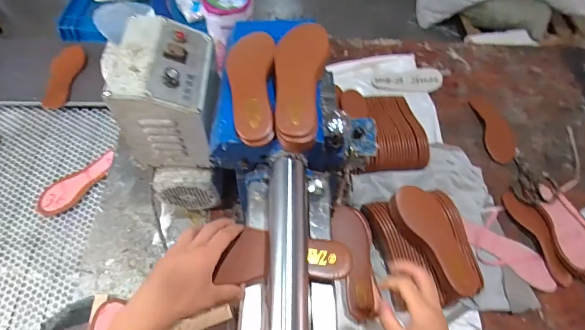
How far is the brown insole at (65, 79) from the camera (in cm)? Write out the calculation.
Edges: (78, 44), (46, 108)
Real span: about 20.2 cm
Apparent span = sqrt((78 - 46)^2 + (108 - 44)^2) = 72 px
Focal length: about 350 px
Distance = focal length * real span / apparent span = 350 * 20.2 / 72 = 98.2 cm
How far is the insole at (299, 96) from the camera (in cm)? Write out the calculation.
Edges: (307, 23), (287, 150)
Real span: about 19.7 cm
Apparent span = sqrt((307 - 287)^2 + (150 - 23)^2) = 129 px
Distance = focal length * real span / apparent span = 350 * 19.7 / 129 = 53.4 cm
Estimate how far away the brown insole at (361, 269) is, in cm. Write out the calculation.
Edges: (344, 205), (370, 319)
Real span: about 23.9 cm
Apparent span = sqrt((370 - 344)^2 + (319 - 205)^2) = 117 px
Distance = focal length * real span / apparent span = 350 * 23.9 / 117 = 71.5 cm
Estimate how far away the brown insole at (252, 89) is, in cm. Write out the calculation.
Edges: (252, 32), (250, 145)
Real span: about 17.6 cm
Apparent span = sqrt((252 - 250)^2 + (145 - 32)^2) = 113 px
Distance = focal length * real span / apparent span = 350 * 17.6 / 113 = 54.5 cm
